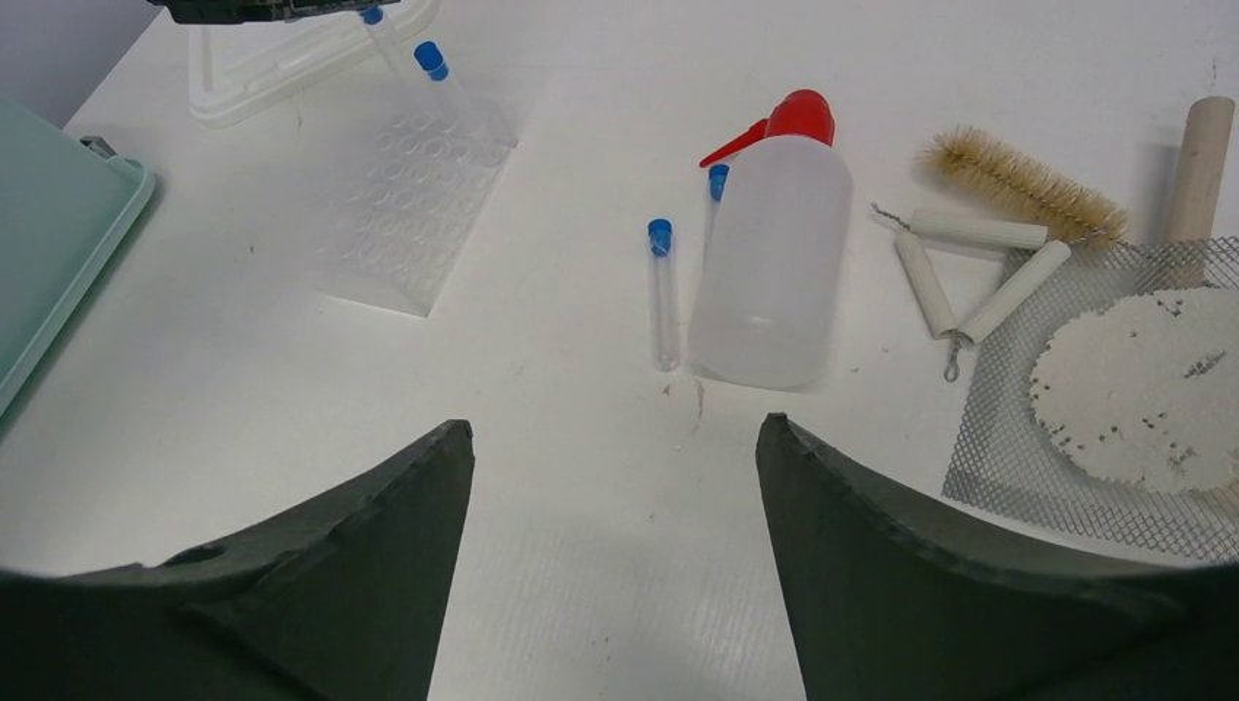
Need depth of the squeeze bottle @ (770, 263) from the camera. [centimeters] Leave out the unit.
25.6
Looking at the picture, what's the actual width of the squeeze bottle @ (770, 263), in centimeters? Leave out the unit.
6.1
